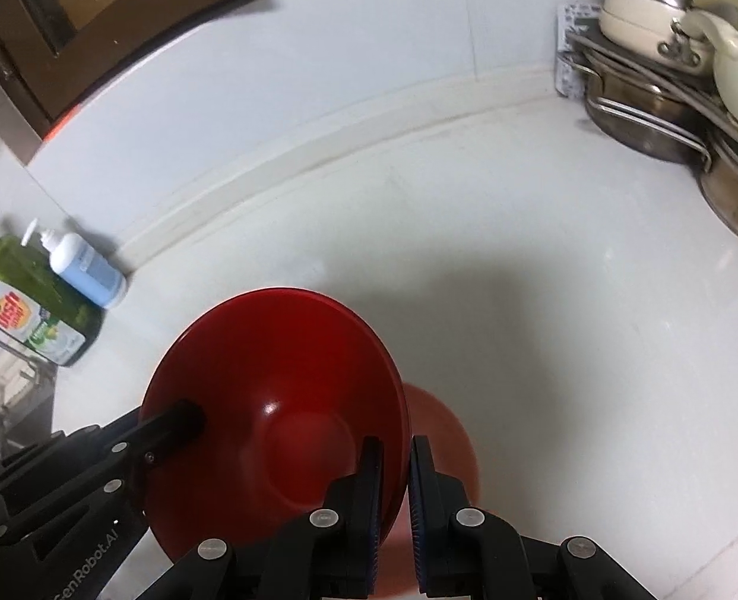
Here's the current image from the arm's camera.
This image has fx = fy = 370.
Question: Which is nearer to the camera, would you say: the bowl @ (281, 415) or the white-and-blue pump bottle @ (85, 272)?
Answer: bowl

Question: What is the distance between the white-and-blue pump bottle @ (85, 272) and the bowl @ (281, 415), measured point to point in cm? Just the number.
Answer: 41

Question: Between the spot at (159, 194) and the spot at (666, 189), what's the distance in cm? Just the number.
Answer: 63

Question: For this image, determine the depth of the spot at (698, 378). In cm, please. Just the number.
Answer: 20

